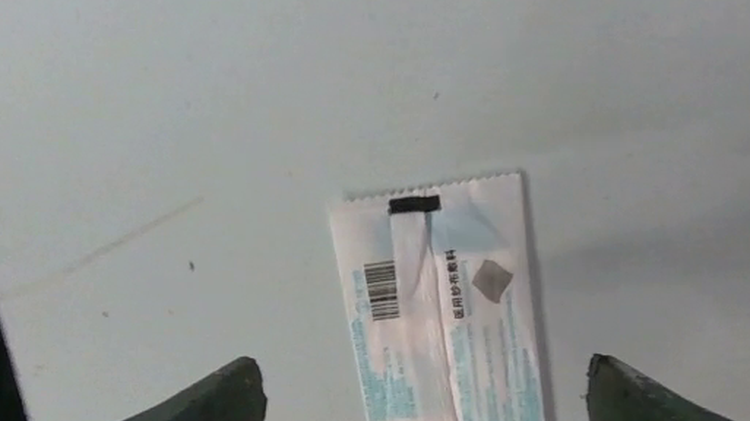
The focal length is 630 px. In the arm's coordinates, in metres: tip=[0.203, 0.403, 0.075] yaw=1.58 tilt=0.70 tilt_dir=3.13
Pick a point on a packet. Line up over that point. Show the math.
Packet: at (432, 249)
Going straight down, the gripper lands at: (421, 318)
Error right in the picture: about 0.003 m
Error up in the picture: about 0.022 m
Picture right, in the arm's axes = (cos(yaw), sin(yaw)) = (cos(1.58), sin(1.58)) = (-0.009, 1.000)
Picture up, in the arm's axes = (-sin(yaw), cos(yaw)) = (-1.000, -0.009)
Move = error right * picture right + error up * picture up = 0.003 * (-0.009, 1.000) + 0.022 * (-1.000, -0.009) = (-0.022, 0.003) m
Goal = tip + move = (0.203, 0.403) + (-0.022, 0.003) = (0.181, 0.406) m
Length of the move = sqrt((-0.022)^2 + 0.003^2) = 0.022 m
Lined up to begin with (within 0.02 m)? 0.022 >= 0.02, so no
